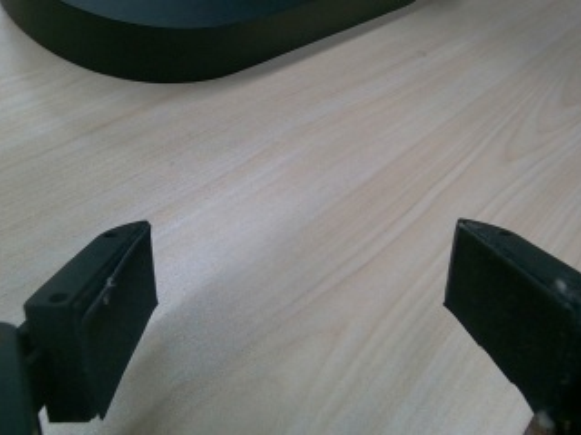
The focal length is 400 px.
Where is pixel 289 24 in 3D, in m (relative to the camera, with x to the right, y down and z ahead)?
(-0.001, -0.093, 0.190)

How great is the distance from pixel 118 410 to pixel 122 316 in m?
0.053

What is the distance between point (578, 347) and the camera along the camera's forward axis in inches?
2.51

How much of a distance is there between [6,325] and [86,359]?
1.5 centimetres

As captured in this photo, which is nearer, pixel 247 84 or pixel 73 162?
pixel 73 162

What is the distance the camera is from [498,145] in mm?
222

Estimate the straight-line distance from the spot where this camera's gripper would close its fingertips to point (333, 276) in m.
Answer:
0.046

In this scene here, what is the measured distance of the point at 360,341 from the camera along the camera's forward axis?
0.146 metres

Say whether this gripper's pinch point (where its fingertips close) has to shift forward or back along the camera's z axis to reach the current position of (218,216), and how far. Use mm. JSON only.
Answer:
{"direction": "forward", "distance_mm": 39}

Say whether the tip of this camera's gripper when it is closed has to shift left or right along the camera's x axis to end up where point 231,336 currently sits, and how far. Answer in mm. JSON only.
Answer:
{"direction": "left", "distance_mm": 22}

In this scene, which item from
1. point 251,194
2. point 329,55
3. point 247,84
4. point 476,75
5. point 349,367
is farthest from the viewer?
point 476,75

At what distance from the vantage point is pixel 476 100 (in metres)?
0.237

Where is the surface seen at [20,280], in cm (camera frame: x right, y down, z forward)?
(-8.7, 2.0, 12.1)

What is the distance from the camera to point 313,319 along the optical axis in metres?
0.144

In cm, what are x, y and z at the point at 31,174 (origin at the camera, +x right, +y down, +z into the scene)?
(-9.5, -1.6, 13.8)

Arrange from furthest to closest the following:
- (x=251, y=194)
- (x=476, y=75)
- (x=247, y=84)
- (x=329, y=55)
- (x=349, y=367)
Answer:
(x=476, y=75)
(x=329, y=55)
(x=247, y=84)
(x=251, y=194)
(x=349, y=367)

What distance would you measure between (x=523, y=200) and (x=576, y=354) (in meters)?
0.163

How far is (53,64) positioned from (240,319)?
0.135 m

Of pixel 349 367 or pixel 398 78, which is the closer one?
pixel 349 367

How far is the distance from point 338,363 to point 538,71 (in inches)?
9.80

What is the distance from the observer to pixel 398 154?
7.74 inches

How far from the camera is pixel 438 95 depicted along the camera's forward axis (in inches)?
9.02

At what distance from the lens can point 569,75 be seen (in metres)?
0.282

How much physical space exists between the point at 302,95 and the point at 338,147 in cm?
3.4

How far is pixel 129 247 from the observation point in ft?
0.275

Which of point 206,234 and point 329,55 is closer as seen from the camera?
point 206,234

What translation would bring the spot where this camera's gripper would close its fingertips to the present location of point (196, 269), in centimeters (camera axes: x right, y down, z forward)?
(-3.5, 1.1, 2.6)
